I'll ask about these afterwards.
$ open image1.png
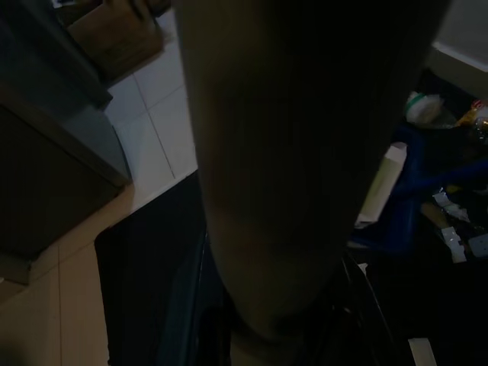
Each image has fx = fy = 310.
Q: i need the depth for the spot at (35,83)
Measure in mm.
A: 959 mm
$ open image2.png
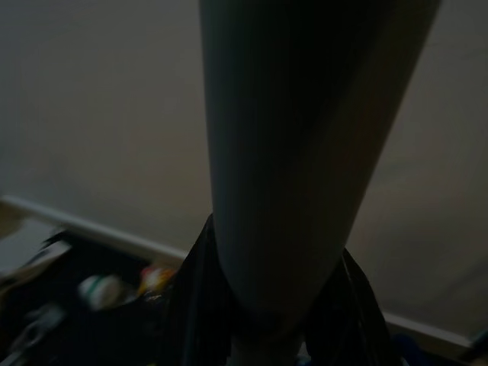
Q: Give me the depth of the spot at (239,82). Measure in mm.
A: 47 mm
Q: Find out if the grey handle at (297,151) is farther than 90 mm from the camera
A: no
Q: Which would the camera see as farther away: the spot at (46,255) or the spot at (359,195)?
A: the spot at (46,255)
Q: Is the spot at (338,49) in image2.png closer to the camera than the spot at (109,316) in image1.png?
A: yes
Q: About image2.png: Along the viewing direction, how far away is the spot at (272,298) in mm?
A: 64 mm
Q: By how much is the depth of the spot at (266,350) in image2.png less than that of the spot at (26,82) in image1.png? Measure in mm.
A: 838 mm
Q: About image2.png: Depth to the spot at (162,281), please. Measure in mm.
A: 777 mm
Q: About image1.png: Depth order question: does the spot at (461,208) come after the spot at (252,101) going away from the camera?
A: yes
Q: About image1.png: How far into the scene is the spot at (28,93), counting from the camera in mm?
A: 876 mm
